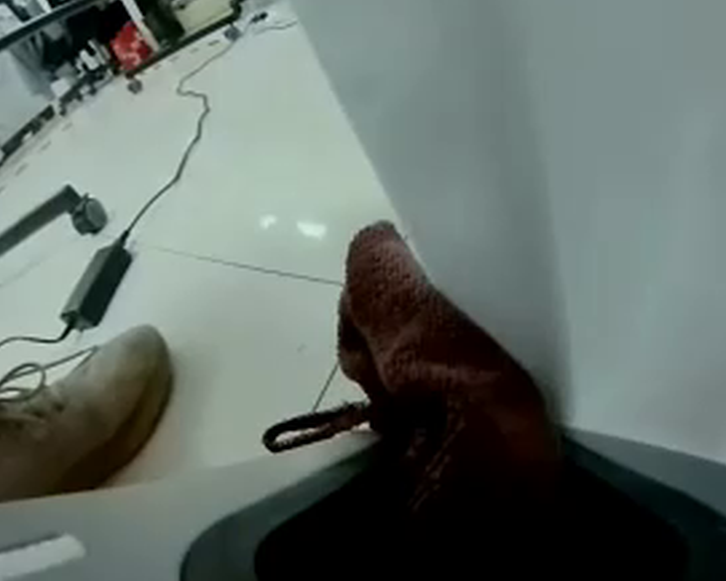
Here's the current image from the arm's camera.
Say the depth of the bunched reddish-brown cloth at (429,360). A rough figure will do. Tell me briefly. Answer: Somewhere near 10cm.
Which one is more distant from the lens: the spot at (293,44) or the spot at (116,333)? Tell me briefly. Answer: It would be the spot at (293,44).
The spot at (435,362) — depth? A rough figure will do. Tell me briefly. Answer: 9cm, roughly.
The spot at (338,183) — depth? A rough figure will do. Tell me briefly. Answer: The depth is 46cm.
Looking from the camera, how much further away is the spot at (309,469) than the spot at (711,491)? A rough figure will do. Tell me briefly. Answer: About 3cm further away.
